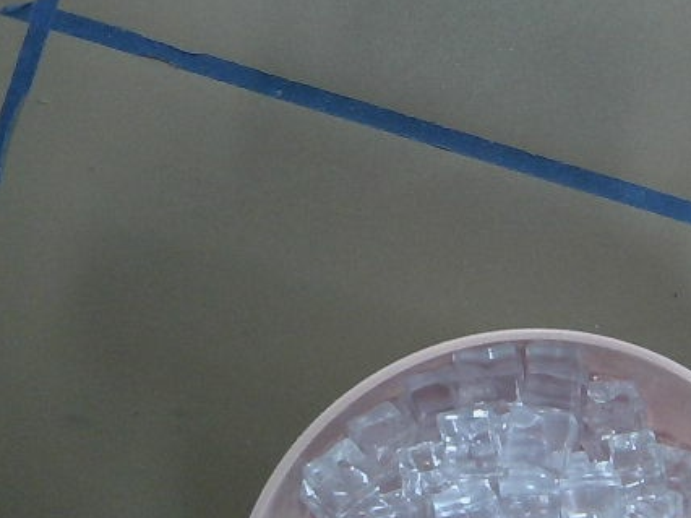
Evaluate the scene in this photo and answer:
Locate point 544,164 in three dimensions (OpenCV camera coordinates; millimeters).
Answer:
(91, -43, 337)

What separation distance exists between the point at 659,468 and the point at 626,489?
1.6 cm

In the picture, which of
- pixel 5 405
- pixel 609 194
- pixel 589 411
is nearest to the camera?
pixel 589 411

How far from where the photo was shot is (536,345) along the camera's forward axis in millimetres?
271

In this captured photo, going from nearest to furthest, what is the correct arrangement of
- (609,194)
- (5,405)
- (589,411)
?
1. (589,411)
2. (609,194)
3. (5,405)

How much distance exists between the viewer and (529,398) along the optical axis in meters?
0.280

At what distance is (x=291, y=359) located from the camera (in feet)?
1.145

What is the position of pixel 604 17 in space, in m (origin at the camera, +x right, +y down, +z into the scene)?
(0.118, -0.111, 0.332)

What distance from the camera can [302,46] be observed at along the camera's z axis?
34.1 centimetres

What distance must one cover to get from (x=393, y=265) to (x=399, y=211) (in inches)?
0.97

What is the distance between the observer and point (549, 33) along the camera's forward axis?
33.4 cm

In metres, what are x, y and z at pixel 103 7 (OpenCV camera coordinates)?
(-0.111, -0.115, 0.345)

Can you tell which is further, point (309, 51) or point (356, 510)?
point (309, 51)

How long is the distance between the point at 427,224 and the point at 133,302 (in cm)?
13.9

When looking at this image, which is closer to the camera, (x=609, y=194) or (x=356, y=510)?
(x=356, y=510)

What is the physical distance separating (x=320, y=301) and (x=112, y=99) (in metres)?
0.133

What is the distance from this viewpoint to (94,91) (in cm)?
34.7

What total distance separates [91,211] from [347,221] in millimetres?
118

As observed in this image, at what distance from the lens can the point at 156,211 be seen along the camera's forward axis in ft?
1.145

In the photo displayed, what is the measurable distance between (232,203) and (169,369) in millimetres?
81

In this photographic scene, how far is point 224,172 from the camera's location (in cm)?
34.6

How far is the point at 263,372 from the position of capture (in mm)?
350

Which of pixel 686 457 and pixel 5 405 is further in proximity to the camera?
pixel 5 405
